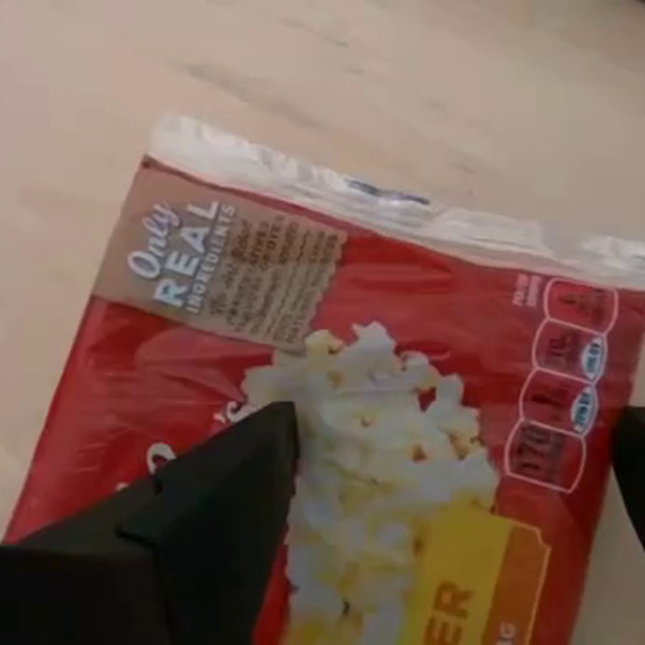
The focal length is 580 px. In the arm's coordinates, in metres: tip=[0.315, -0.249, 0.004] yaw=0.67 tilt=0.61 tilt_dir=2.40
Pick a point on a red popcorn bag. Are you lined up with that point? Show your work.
Red popcorn bag: at (357, 386)
Going straight down, the gripper lands at: (451, 425)
Gap right in the picture ≈ -0.016 m
Gap up in the picture ≈ 0.006 m
Picture right, in the arm's axes = (cos(yaw), sin(yaw)) = (cos(0.67), sin(0.67)) = (0.784, 0.621)
Picture up, in the arm's axes = (-sin(yaw), cos(yaw)) = (-0.621, 0.784)
Move = gap right · picture right + gap up · picture up = -0.016 · (0.784, 0.621) + 0.006 · (-0.621, 0.784) = (-0.016, -0.005) m
Target = tip + move = (0.315, -0.249) + (-0.016, -0.005) = (0.299, -0.254) m
Length of the move = √((-0.016)² + (-0.005)²) = 0.017 m
Lined up (within 0.02 m)? 0.017 < 0.02, so yes
